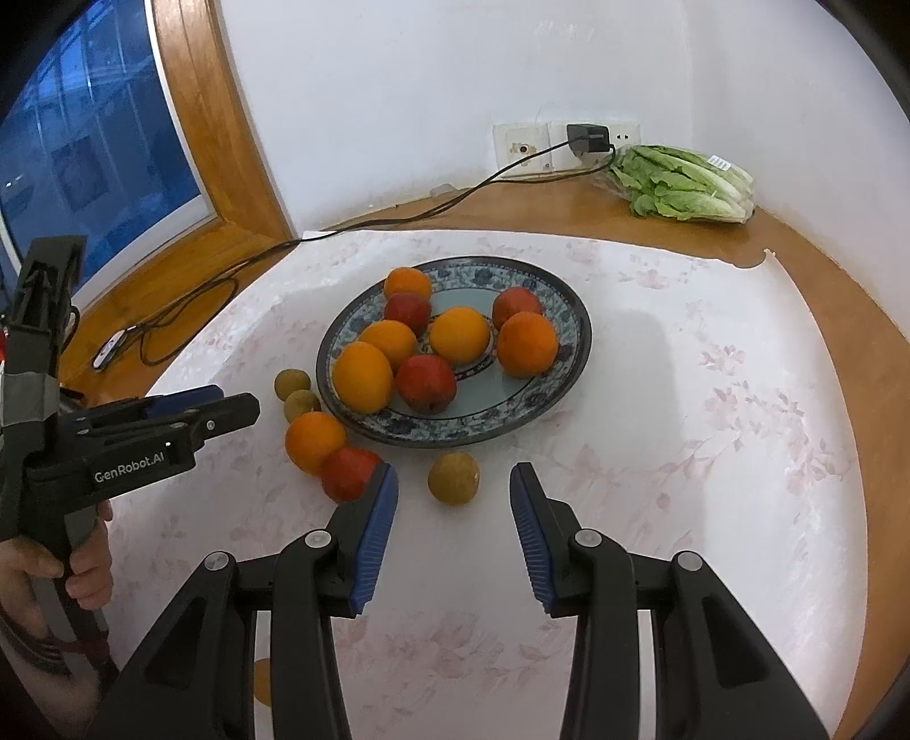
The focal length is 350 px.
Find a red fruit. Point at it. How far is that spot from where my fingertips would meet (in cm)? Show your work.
Where the fingertips would meet: at (459, 478), depth ≈ 12.9 cm
Red fruit: at (425, 381), depth ≈ 17.3 cm
Ahead = object depth - fingertip depth = 17.3 - 12.9 = 4.4 cm
Right of the fingertips ≈ -1.7 cm
Down from the fingertips ≈ -3.7 cm
Total distance = sqrt(ahead^2 + right^2 + down^2) = sqrt(4.4^2 + (-1.7)^2 + (-3.7)^2) = 6.0 cm
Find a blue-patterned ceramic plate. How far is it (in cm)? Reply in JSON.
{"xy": [491, 404], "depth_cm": 19.0}
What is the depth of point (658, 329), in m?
0.212
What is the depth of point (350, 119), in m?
0.369
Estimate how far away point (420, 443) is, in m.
0.164
